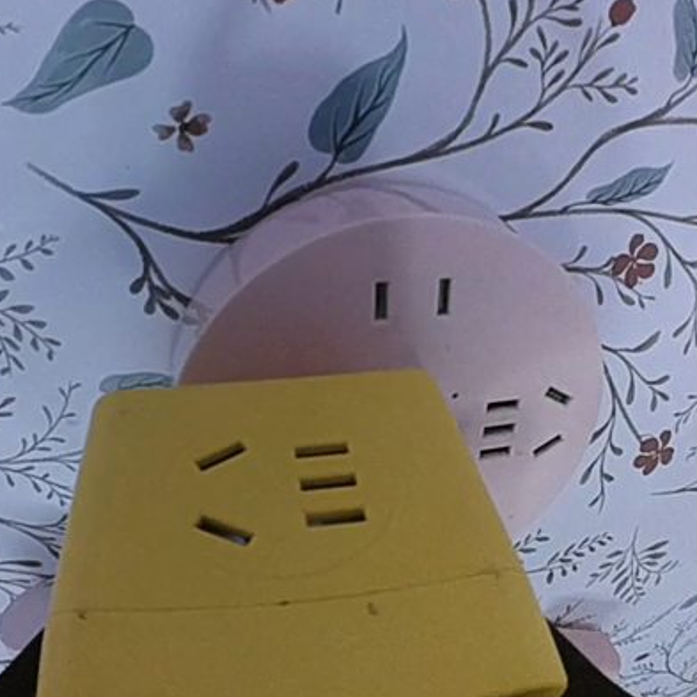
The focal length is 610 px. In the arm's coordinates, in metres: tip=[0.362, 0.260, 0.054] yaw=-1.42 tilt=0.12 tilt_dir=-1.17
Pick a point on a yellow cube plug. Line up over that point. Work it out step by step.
Yellow cube plug: pixel (304, 589)
Going straight down, the gripper lands at: (262, 408)
Error right in the image ≈ 0.000 m
Error up in the image ≈ 0.030 m, ignoring height (the point only appears below the landing spot because of the viewpoint)
Image right, in the arm's axes = (cos(yaw), sin(yaw)) = (cos(-1.42), sin(-1.42)) = (0.150, -0.989)
Image up, in the arm's axes = (-sin(yaw), cos(yaw)) = (0.989, 0.150)
Move = error right × image right + error up × image up = 0.000 × (0.150, -0.989) + 0.030 × (0.989, 0.150) = (0.030, 0.004) m
Goal = tip + move = (0.362, 0.260) + (0.030, 0.004) = (0.392, 0.264) m
Distance to move = √(0.030² + 0.004²) = 0.030 m
Lined up already (within 0.02 m)? 0.030 ≥ 0.02, so no
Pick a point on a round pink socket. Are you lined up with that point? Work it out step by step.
Round pink socket: pixel (428, 323)
Going straight down, the gripper lands at: (262, 408)
Error right in the image ≈ 0.031 m
Error up in the image ≈ 0.036 m
Image right, in the arm's axes = (cos(yaw), sin(yaw)) = (cos(-1.42), sin(-1.42)) = (0.150, -0.989)
Image up, in the arm's axes = (-sin(yaw), cos(yaw)) = (0.989, 0.150)
Move = error right × image right + error up × image up = 0.031 × (0.150, -0.989) + 0.036 × (0.989, 0.150) = (0.040, -0.025) m
Goal = tip + move = (0.362, 0.260) + (0.040, -0.025) = (0.402, 0.235) m
Distance to move = √(0.040² + (-0.025)²) = 0.047 m
Lined up (within 0.02 m)? 0.047 ≥ 0.02, so no
